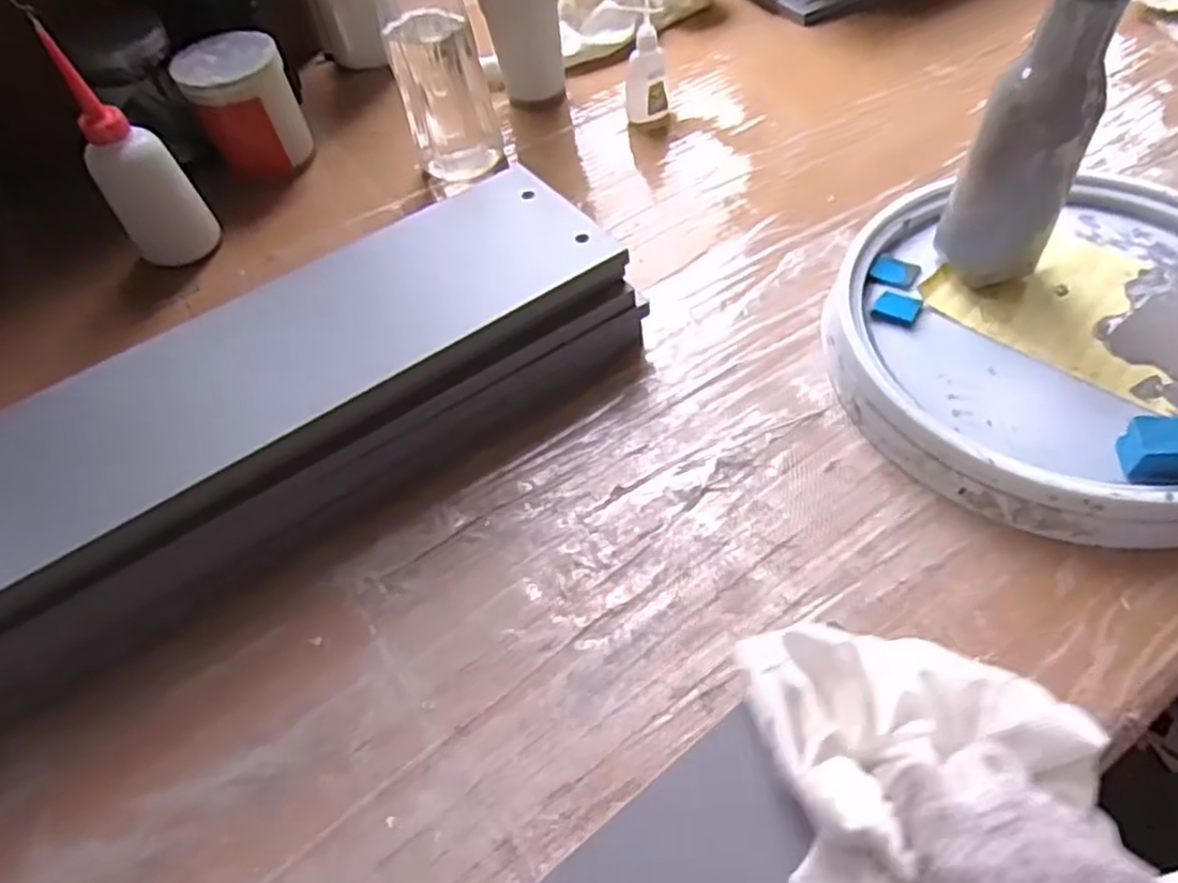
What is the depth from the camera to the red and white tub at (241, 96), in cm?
65.6
